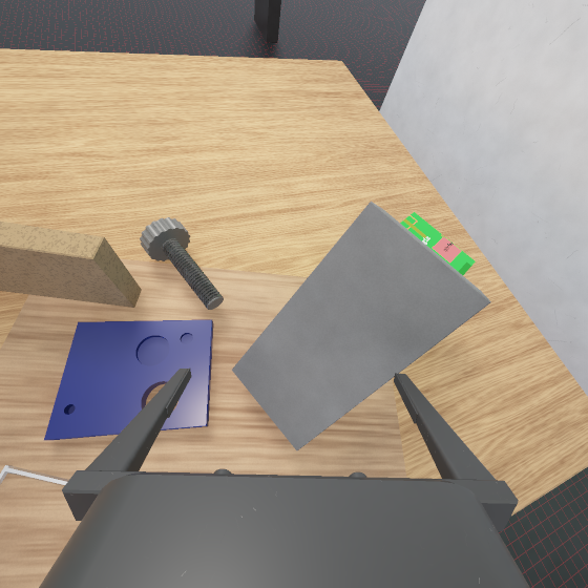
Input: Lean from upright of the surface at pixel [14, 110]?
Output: about 90 degrees
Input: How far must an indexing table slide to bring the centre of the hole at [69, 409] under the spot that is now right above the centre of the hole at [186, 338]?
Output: about 0.082 meters
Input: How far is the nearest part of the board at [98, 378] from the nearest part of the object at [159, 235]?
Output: about 0.008 meters
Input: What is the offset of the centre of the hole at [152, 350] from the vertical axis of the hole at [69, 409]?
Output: about 0.059 meters
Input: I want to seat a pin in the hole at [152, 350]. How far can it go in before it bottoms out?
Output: about 0.004 meters
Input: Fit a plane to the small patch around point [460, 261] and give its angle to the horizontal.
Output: about 0 degrees
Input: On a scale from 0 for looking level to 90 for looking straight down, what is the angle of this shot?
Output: about 61 degrees
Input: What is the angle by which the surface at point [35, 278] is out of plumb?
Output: about 0 degrees
